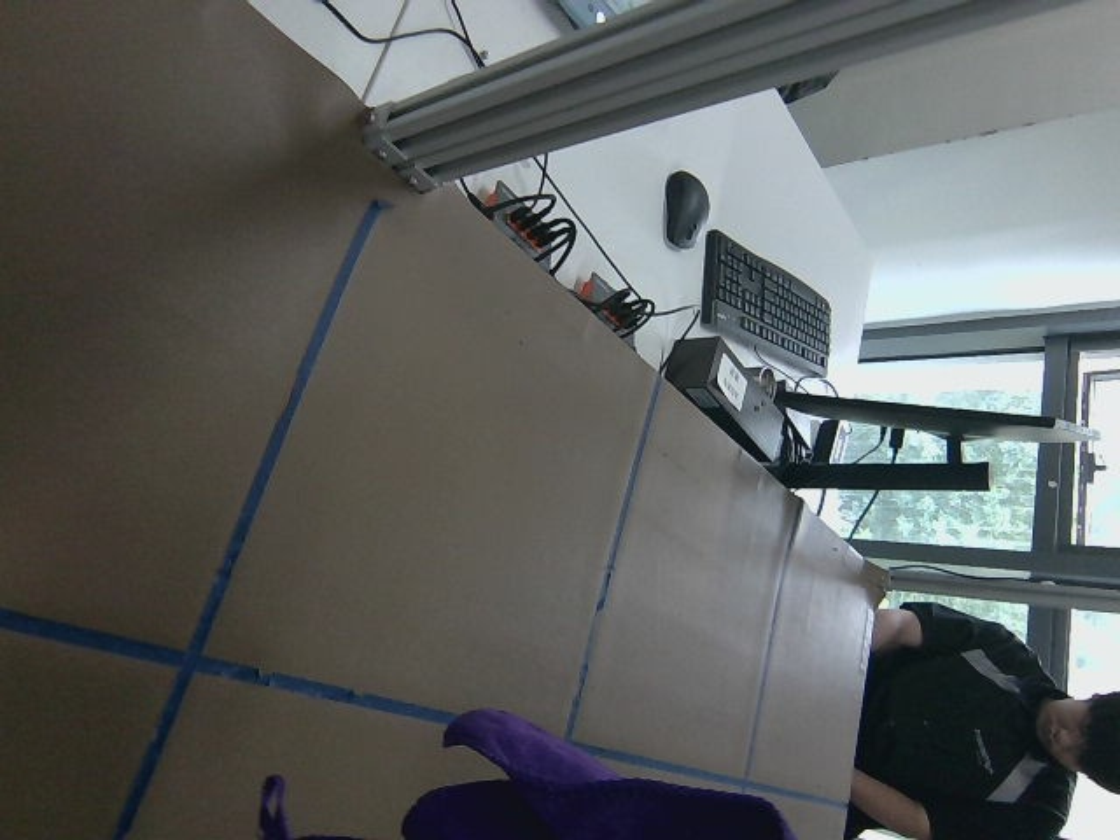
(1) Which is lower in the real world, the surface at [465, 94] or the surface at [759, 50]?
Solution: surface at [465, 94]
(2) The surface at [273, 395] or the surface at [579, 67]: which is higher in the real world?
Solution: surface at [579, 67]
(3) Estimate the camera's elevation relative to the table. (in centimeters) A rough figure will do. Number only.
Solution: 49
